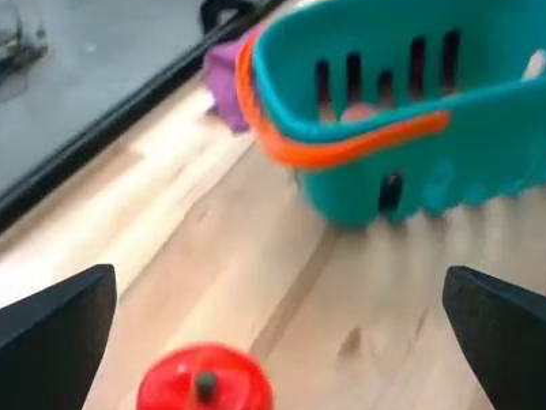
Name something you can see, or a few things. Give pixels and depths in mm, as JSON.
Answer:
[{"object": "red tomato", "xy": [204, 397], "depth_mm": 173}]

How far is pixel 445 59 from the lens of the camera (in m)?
0.364

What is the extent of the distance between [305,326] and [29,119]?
217.7 centimetres

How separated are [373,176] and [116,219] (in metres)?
0.194

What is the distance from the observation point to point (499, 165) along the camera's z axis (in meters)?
0.260

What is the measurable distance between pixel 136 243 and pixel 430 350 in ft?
0.659

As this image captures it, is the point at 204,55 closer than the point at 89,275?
No

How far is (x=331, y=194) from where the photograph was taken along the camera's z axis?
26.4 centimetres

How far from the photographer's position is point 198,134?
1.323 ft

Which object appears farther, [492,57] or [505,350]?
[492,57]

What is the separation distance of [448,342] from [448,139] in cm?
10.8

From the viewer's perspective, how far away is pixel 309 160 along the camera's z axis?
0.227 meters

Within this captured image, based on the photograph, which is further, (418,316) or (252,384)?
(418,316)

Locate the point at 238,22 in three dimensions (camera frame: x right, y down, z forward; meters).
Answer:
(-0.042, -0.223, 0.537)

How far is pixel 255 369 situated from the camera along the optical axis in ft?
0.625

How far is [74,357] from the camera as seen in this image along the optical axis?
8.3 centimetres

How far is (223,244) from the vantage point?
0.303 metres

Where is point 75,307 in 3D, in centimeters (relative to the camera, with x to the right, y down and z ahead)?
(-3.9, 2.0, 8.3)
